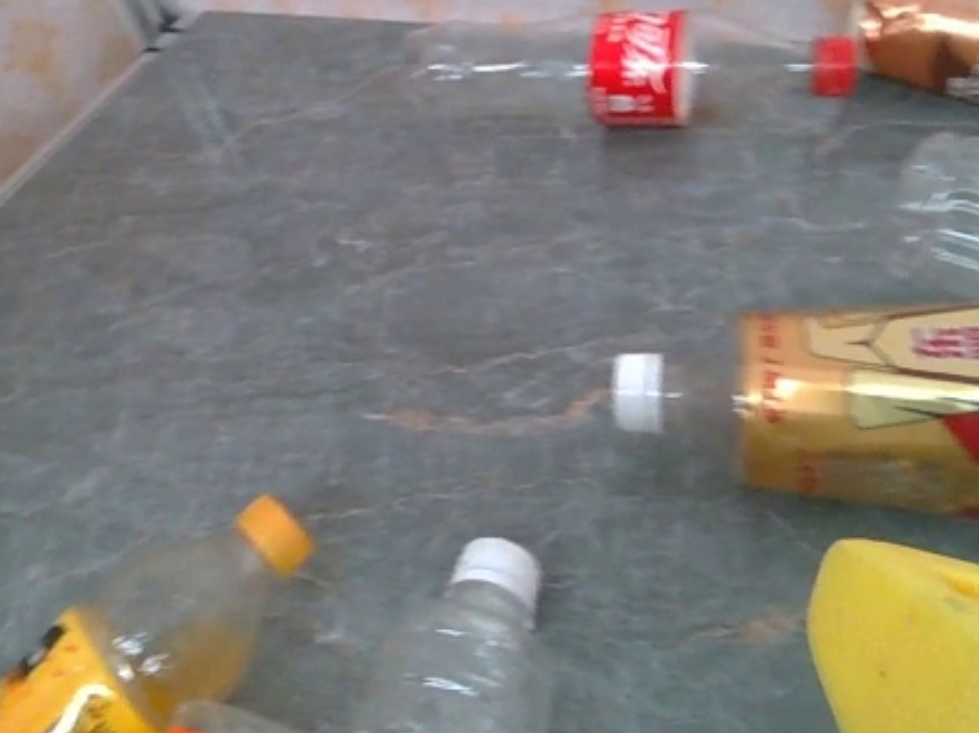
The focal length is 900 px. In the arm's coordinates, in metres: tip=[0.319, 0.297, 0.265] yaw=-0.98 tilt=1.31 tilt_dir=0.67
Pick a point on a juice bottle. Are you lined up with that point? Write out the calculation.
Juice bottle: at (72, 722)
Going straight down, the gripper lands: below the picture
Offset right in the picture ≈ -0.156 m
Offset up in the picture ≈ 0.069 m
Picture right, in the arm's axes = (cos(yaw), sin(yaw)) = (cos(-0.98), sin(-0.98)) = (0.557, -0.830)
Picture up, in the arm's axes = (-sin(yaw), cos(yaw)) = (0.830, 0.557)
Move = offset right × picture right + offset up × picture up = -0.156 × (0.557, -0.830) + 0.069 × (0.830, 0.557) = (-0.030, 0.168) m
Target = tip + move = (0.319, 0.297) + (-0.030, 0.168) = (0.289, 0.465) m
Length of the move = √((-0.030)² + 0.168²) = 0.171 m
Lined up (within 0.02 m)? 0.171 ≥ 0.02, so no
